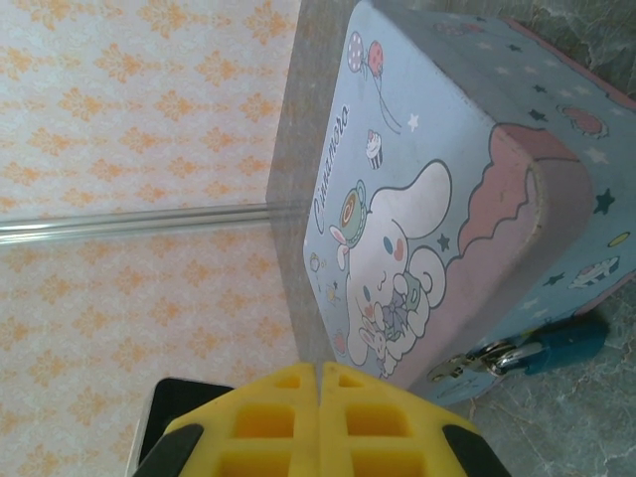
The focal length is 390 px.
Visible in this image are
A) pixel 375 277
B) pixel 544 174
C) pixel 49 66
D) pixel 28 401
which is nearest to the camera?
pixel 544 174

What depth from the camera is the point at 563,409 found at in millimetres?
172

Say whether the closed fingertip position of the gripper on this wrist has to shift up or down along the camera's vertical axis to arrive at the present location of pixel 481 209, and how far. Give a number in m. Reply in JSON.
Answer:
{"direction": "up", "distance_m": 0.042}

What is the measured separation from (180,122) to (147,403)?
0.525 meters

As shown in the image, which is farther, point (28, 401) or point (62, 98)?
point (28, 401)

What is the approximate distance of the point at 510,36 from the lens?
157mm

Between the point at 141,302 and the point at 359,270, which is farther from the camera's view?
the point at 141,302

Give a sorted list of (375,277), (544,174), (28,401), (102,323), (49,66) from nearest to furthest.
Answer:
(544,174)
(375,277)
(49,66)
(28,401)
(102,323)

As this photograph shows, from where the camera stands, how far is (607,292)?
0.141 meters

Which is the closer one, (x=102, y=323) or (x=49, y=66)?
(x=49, y=66)

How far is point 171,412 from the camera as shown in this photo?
0.558ft

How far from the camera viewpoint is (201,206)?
812 mm

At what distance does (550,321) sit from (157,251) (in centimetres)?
75.6

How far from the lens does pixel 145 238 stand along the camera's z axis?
30.92 inches

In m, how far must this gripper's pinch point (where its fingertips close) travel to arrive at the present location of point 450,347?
0.054

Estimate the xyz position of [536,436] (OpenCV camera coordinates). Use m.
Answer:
(0.105, 0.099, 0.189)

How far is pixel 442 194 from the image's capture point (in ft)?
0.389

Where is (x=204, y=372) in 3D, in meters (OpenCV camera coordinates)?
(-0.209, 0.242, 0.685)

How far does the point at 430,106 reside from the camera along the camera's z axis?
119 mm

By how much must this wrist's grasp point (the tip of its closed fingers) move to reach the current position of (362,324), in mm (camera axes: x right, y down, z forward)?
(19, 9, 97)

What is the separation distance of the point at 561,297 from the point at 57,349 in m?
0.762

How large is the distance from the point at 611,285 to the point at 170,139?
2.083 feet

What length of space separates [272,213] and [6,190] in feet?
1.472

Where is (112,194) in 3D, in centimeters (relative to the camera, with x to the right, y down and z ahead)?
(-38.9, -7.6, 71.8)

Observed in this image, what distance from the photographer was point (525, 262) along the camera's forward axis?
9.7cm

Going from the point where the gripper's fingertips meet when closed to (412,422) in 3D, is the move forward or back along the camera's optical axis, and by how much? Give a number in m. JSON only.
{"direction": "back", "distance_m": 0.028}

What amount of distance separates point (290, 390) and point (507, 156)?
73 millimetres
